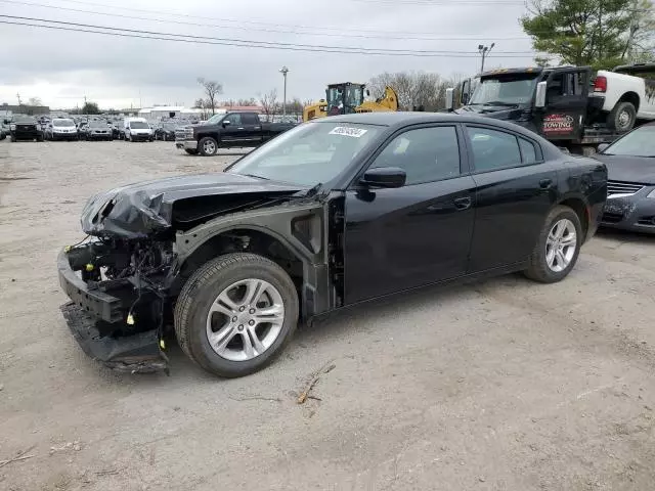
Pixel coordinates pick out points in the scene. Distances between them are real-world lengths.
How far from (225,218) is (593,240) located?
566 centimetres

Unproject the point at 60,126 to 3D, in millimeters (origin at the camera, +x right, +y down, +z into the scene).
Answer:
(-18825, -8419, 37219)

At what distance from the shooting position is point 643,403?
3010 mm

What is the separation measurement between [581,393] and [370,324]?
1541mm

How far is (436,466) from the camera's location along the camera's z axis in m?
2.48

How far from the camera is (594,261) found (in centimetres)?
597

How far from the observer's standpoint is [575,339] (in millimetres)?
3861

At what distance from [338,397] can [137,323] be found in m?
1.28

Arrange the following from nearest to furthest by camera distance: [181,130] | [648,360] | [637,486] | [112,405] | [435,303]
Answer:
[637,486] → [112,405] → [648,360] → [435,303] → [181,130]

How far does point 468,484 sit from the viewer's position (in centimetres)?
236

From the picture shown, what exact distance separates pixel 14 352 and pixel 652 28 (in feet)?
107

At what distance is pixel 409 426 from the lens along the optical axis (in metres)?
2.79

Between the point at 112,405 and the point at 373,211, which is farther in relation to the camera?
the point at 373,211

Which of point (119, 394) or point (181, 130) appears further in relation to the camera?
point (181, 130)

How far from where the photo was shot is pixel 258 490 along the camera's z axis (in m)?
2.32

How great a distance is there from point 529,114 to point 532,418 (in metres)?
9.62

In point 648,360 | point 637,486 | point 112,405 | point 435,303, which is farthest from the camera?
point 435,303

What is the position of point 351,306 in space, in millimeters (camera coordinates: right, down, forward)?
(167, 422, 3650)

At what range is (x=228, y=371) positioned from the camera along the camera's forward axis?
3.19m

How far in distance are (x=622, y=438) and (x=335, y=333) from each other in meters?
1.94

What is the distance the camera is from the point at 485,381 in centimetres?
325

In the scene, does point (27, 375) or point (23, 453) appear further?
point (27, 375)

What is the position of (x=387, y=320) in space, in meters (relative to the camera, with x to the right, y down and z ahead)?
(0.47, 0.59, 4.17)
